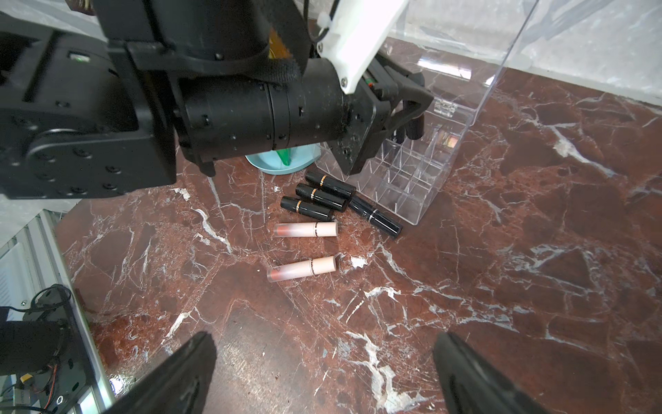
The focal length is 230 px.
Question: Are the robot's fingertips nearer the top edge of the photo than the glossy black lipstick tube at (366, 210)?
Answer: No.

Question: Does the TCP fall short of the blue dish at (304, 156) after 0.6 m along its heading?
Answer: No

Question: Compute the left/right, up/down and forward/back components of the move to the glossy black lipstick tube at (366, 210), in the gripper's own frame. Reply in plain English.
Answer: The TCP reaches the glossy black lipstick tube at (366, 210) after a tool-frame translation of 0.055 m to the right, 0.053 m down and 0.214 m forward.

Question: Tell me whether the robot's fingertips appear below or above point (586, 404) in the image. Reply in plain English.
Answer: In the image, the robot's fingertips are above point (586, 404).

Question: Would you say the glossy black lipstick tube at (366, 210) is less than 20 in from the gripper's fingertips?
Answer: Yes

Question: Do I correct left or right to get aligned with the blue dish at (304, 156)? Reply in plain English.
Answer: In this image, the blue dish at (304, 156) sits on the gripper's left.

